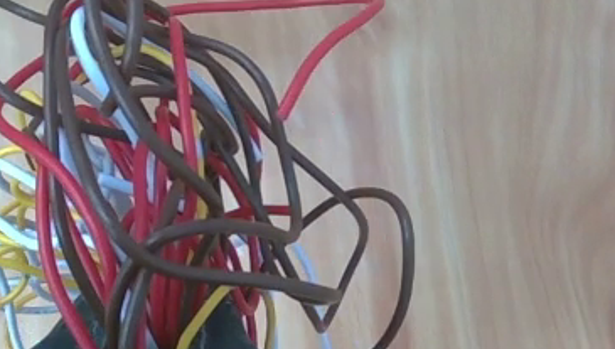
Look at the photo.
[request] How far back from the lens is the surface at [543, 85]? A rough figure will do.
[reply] It's roughly 33 centimetres from the lens.
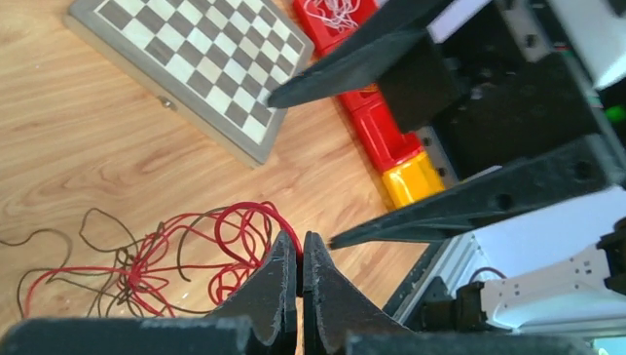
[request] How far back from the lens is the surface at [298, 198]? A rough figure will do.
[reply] It's roughly 63 centimetres from the lens.
